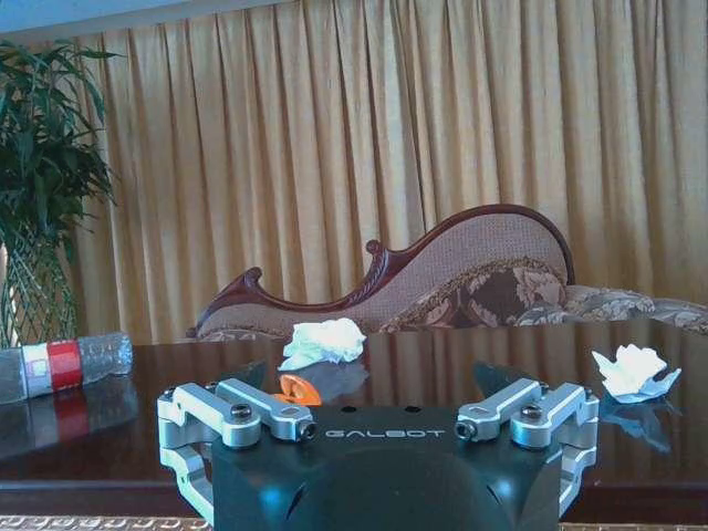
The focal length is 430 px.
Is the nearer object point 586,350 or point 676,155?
point 586,350

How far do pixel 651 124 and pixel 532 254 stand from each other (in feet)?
3.841

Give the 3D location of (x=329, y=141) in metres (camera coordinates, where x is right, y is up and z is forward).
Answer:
(-0.111, 0.712, 2.410)

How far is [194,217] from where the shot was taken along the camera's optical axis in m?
2.555

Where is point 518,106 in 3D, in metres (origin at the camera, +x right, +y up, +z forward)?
(0.896, 0.861, 2.284)

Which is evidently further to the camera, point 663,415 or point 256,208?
point 256,208

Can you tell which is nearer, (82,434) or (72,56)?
(82,434)

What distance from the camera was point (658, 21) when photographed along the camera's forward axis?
2172 millimetres

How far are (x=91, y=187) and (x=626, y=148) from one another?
2775mm

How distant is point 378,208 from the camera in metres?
2.367

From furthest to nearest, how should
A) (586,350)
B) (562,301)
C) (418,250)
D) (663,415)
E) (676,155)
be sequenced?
(676,155) > (418,250) > (562,301) > (586,350) > (663,415)

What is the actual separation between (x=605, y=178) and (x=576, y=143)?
0.237 metres

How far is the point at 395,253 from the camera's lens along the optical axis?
1.903 metres

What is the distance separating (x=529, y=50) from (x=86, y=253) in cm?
278.8

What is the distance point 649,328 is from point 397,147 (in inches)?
73.90

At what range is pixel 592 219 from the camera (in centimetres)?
225.8

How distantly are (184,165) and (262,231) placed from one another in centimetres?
61.8

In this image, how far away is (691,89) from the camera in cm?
215.6

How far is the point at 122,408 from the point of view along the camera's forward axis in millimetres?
452

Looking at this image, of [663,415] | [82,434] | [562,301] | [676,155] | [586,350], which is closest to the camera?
[663,415]

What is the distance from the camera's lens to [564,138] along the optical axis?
7.403ft

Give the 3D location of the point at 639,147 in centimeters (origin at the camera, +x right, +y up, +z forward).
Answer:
(146.5, 61.2, 216.4)

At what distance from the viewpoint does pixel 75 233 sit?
8.556 ft
